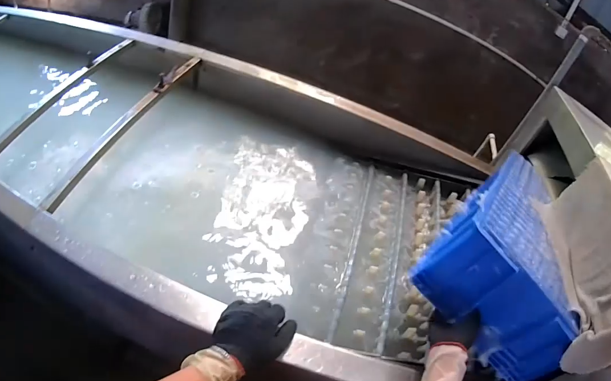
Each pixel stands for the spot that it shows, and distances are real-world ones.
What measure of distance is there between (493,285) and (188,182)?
27.51 inches

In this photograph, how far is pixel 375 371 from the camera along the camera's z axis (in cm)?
50.5

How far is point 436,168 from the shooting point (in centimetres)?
101.1

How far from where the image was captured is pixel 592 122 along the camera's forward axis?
72.2cm

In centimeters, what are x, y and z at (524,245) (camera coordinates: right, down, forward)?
(37.4, 9.1, 51.1)

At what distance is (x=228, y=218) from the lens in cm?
78.7

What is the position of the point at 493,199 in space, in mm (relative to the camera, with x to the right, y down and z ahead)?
(335, 13, 565)

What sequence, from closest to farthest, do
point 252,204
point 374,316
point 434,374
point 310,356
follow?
point 434,374 < point 310,356 < point 374,316 < point 252,204

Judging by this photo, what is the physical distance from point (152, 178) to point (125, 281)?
0.36 m

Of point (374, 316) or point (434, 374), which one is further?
point (374, 316)

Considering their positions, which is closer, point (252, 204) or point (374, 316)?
point (374, 316)

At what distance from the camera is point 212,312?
49.8 centimetres

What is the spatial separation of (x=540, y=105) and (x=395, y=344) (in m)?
0.80

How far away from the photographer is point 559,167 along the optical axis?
2.789 ft

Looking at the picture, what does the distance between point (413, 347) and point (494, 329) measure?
0.19 metres

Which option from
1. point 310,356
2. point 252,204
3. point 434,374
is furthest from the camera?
point 252,204

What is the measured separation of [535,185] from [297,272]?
593mm

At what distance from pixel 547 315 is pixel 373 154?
675 millimetres

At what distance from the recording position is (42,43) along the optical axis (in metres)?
1.02

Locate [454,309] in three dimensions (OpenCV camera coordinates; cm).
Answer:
(27.1, 21.5, 57.0)

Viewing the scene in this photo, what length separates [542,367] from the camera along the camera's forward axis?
0.50m

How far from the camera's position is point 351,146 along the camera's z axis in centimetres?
102.1

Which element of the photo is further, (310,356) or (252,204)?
(252,204)
